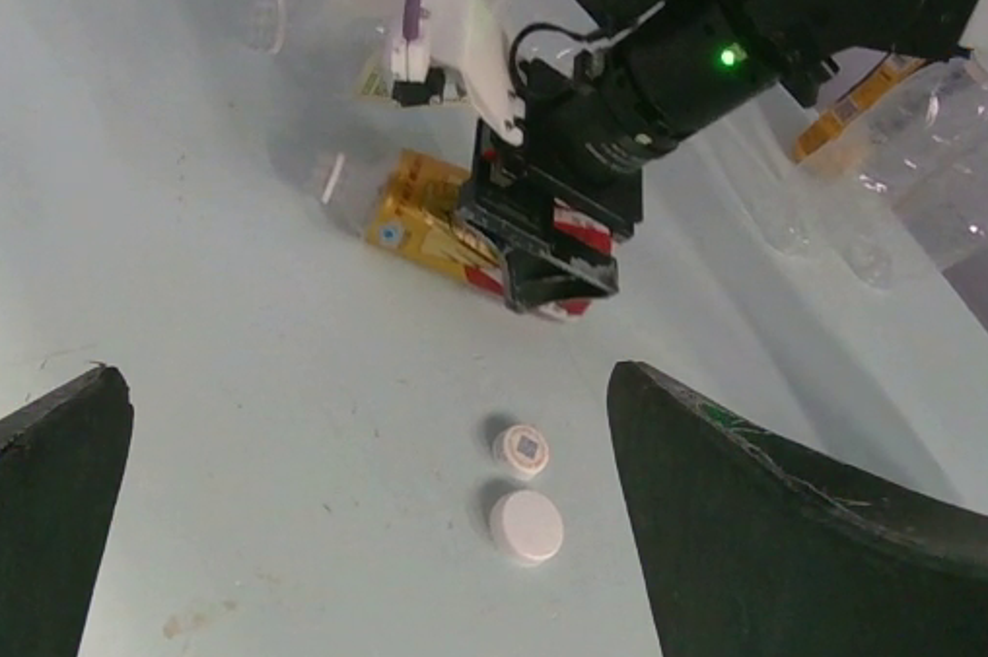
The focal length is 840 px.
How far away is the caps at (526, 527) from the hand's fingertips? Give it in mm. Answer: Around 331 millimetres.
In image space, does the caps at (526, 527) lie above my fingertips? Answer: No.
